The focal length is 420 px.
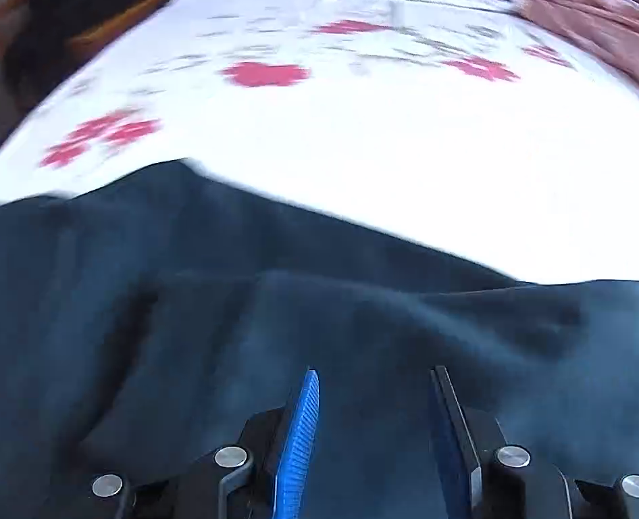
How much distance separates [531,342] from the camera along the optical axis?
199 mm

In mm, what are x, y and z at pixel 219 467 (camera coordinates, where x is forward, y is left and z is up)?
(75, 21, -41)

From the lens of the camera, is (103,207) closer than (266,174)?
Yes

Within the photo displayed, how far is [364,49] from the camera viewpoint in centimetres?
55.3

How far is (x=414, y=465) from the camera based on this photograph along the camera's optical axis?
0.169 meters

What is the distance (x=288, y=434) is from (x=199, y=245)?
0.196 meters

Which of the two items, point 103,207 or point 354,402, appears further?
point 103,207

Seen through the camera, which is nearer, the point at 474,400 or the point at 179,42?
the point at 474,400

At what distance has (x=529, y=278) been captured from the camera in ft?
0.884

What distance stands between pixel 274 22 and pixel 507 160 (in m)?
0.500

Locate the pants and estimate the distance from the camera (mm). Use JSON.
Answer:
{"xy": [253, 339], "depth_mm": 209}

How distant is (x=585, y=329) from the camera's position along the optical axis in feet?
0.657

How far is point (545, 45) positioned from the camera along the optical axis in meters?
0.685

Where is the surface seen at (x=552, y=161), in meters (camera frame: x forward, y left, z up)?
(0.374, -0.235, 0.105)

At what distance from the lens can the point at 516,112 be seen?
0.442m

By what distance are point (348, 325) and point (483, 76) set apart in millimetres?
474

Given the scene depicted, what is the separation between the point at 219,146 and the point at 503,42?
0.600 m

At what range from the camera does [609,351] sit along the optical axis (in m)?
0.190
